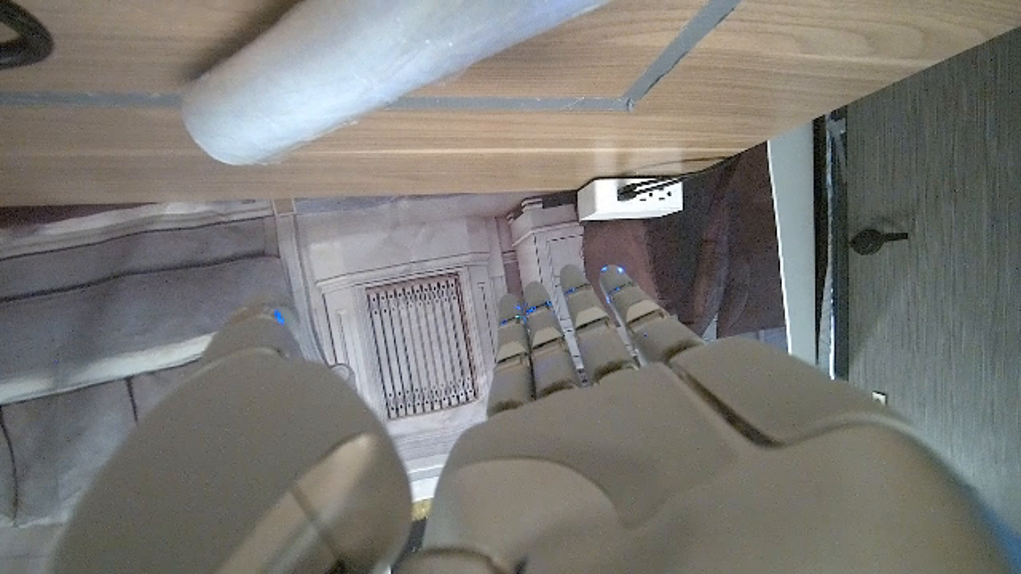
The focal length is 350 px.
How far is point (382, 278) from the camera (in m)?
0.529
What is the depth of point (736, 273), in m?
0.645
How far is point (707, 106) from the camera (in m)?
0.314
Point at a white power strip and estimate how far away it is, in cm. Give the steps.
Pixel: (654, 204)
Edges: (577, 200), (681, 195)
Size in pixels = √((681 - 577)² + (200 - 195)²) = 104 px
True size ≈ 15.3 cm
Depth = focal length × true size / size in pixels = 350 × 15.3 / 104 = 51.5 cm
